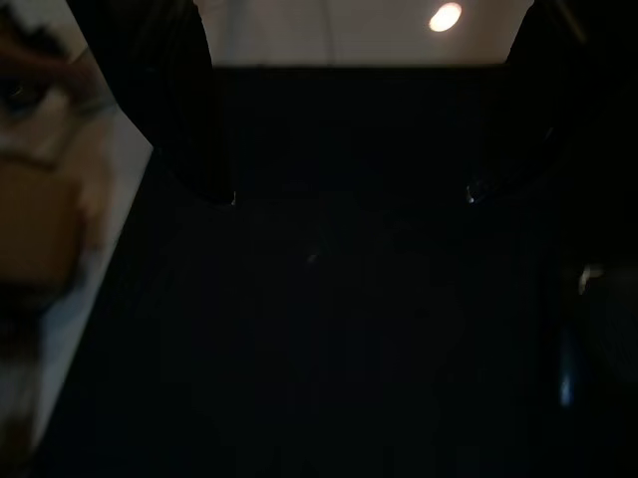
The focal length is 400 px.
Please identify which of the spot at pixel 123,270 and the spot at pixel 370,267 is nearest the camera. The spot at pixel 370,267.
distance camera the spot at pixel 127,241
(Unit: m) 0.882 m.
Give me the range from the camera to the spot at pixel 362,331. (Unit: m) 0.646 m.
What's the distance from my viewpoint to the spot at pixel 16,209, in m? 0.780 m.
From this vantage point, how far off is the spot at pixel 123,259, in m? 0.869 m.
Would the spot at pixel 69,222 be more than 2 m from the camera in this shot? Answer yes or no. No.
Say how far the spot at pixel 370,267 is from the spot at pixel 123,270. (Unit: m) 0.546 m.
